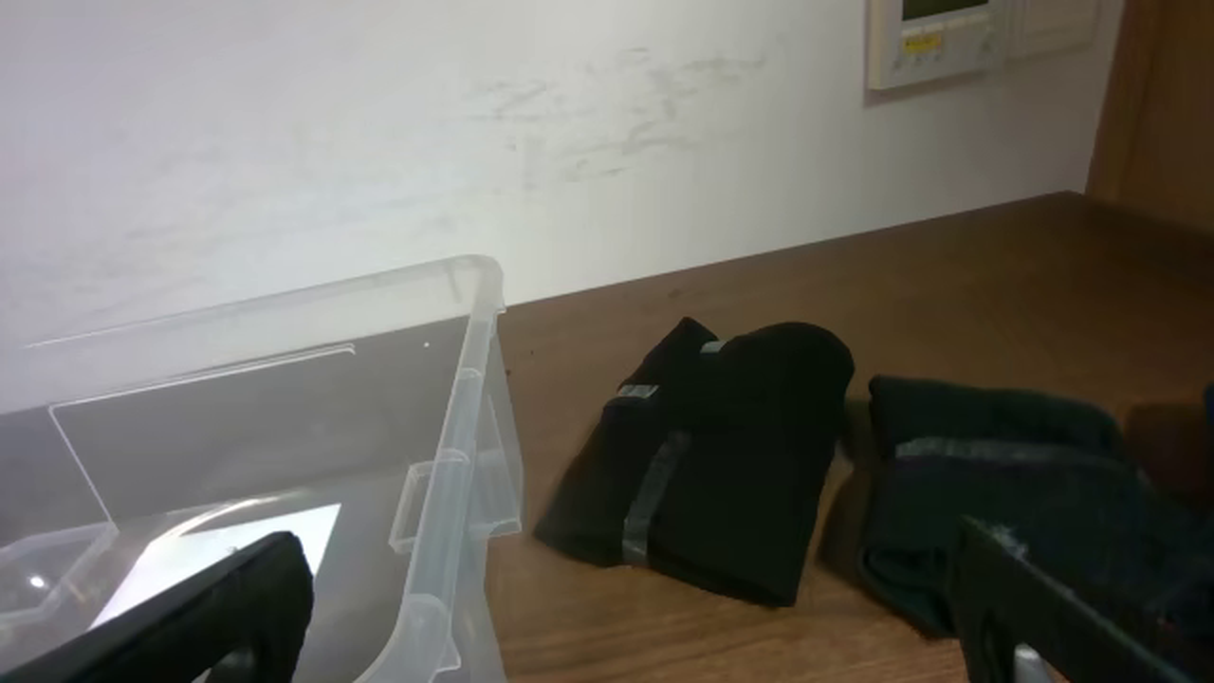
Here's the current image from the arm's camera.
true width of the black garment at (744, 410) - 12.5 cm.
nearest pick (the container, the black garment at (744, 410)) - The black garment.
